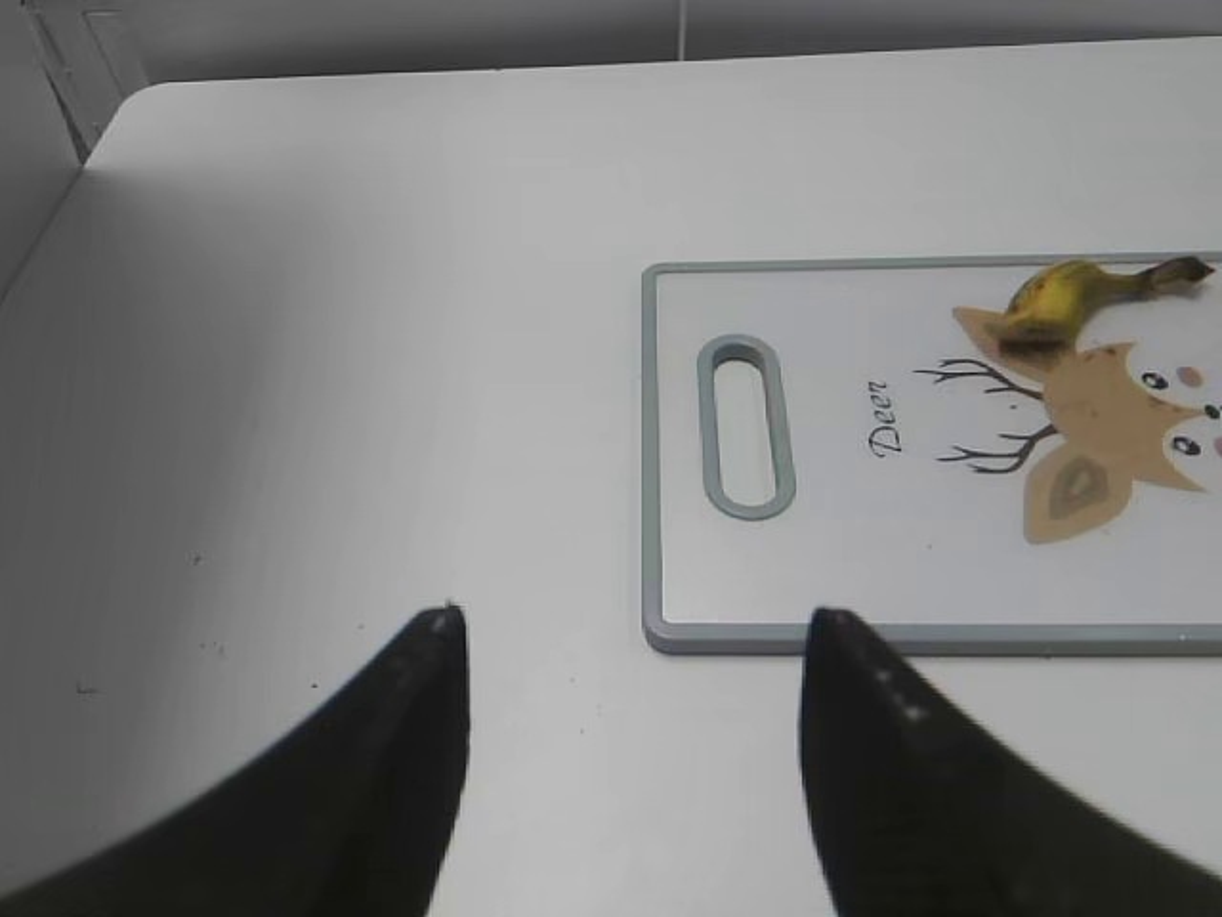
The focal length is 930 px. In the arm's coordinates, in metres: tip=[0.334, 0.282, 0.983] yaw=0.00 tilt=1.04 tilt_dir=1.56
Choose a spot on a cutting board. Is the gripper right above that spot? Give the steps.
Cutting board: pixel (659, 478)
Going straight down, the gripper lands: below the image
Error right in the image ≈ 0.020 m
Error up in the image ≈ 0.199 m
Image right, in the arm's axes = (cos(yaw), sin(yaw)) = (cos(0.00), sin(0.00)) = (1.000, 0.000)
Image up, in the arm's axes = (-sin(yaw), cos(yaw)) = (0.000, 1.000)
Move = error right · image right + error up · image up = 0.020 · (1.000, 0.000) + 0.199 · (0.000, 1.000) = (0.020, 0.199) m
New position = tip + move = (0.334, 0.282) + (0.020, 0.199) = (0.354, 0.481) m
Distance to move = √(0.020² + 0.199²) = 0.200 m
Lined up (within 0.02 m)? 0.200 ≥ 0.02, so no
